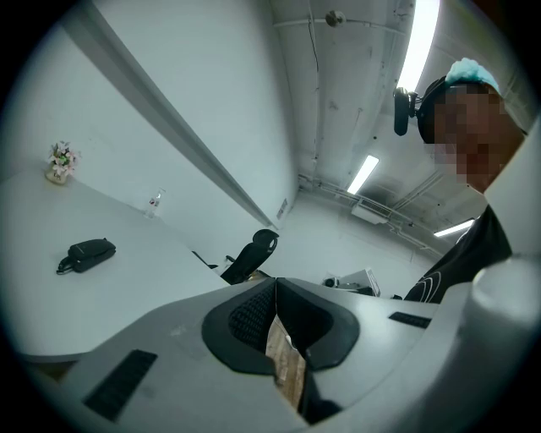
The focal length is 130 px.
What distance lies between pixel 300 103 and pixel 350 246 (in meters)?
3.619

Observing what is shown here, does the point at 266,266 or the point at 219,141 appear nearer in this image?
the point at 219,141

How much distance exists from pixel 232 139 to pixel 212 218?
3.181 ft

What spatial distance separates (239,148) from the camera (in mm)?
1247

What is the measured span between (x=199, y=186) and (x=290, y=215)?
3.103 m

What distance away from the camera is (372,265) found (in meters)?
2.960

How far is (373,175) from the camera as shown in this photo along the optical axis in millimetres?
2381

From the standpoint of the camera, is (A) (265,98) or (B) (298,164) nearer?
(A) (265,98)

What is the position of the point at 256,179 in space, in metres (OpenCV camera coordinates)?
(-0.223, -0.515, 1.778)

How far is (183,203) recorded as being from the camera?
108.5 centimetres

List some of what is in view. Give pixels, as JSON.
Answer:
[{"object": "handset", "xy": [83, 253]}]

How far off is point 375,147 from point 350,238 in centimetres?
250.1

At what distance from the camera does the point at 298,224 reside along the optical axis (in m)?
3.824

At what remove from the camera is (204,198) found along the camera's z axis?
1.307 m

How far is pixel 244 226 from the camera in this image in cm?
232.4

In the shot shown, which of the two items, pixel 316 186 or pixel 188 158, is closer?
pixel 188 158

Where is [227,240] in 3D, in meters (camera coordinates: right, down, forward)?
(-0.729, 0.412, 2.015)

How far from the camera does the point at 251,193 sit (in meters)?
1.805
